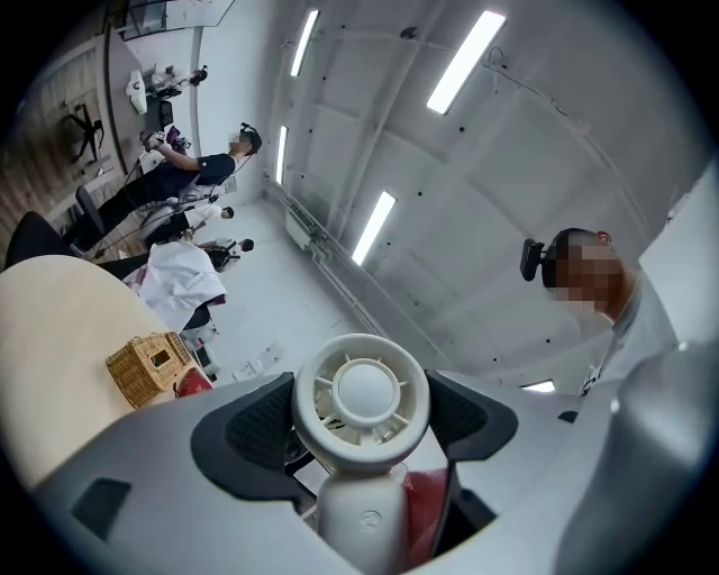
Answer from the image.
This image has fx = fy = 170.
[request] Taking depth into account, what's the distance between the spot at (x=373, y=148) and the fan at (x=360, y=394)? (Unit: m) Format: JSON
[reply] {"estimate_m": 3.17}
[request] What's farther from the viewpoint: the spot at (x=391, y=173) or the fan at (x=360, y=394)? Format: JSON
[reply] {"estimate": "spot at (x=391, y=173)"}
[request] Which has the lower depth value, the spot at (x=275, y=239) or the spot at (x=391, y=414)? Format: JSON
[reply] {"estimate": "spot at (x=391, y=414)"}
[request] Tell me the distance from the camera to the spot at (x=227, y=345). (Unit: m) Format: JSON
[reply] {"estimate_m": 2.40}
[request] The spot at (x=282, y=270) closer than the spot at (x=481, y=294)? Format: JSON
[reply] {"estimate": false}
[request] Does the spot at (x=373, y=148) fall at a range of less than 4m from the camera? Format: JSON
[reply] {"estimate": true}
